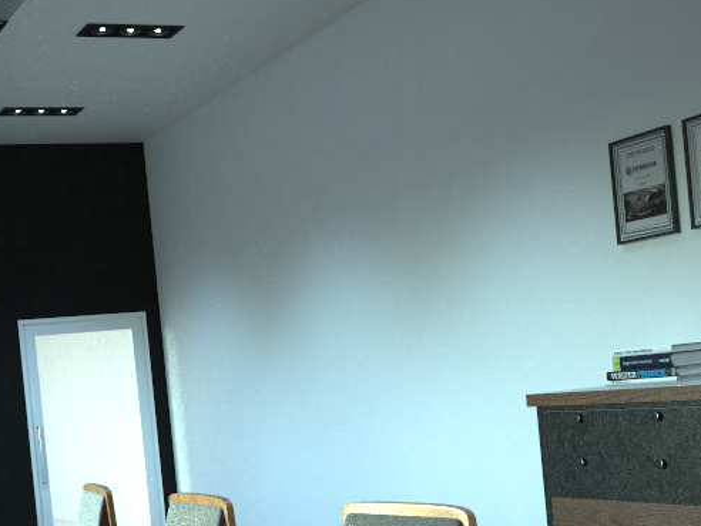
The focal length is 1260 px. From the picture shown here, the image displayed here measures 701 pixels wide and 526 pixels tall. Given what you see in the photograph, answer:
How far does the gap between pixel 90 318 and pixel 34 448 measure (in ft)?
4.17

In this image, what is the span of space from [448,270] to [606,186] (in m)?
1.40

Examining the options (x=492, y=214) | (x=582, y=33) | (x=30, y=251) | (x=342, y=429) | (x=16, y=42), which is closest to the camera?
(x=582, y=33)

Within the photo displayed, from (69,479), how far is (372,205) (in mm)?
4405

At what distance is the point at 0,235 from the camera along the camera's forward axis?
1090 centimetres

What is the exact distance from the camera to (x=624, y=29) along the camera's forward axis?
6203mm

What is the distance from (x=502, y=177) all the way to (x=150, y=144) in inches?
206

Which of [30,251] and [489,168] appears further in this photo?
[30,251]

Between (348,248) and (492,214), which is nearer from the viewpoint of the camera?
(492,214)

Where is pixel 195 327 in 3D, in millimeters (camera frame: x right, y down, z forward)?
(-1327, 545, 10819)

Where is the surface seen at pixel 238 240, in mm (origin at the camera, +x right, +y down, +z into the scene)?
(-881, -180, 9983)

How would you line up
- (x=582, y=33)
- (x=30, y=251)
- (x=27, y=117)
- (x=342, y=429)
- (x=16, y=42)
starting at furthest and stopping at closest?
(x=30, y=251)
(x=27, y=117)
(x=342, y=429)
(x=16, y=42)
(x=582, y=33)

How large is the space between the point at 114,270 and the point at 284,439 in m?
2.83

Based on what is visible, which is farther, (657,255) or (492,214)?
(492,214)

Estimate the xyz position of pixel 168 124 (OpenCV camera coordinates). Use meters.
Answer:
(-1.58, -1.20, 11.06)

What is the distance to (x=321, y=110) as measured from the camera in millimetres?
8743

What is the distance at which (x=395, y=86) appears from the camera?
7.93 meters

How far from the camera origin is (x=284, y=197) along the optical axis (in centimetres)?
927

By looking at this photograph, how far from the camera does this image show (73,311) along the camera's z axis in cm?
1113

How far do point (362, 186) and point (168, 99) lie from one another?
250 centimetres

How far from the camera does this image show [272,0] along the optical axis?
7.94 meters

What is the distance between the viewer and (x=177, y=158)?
11.0 m

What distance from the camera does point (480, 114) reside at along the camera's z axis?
7.19 metres
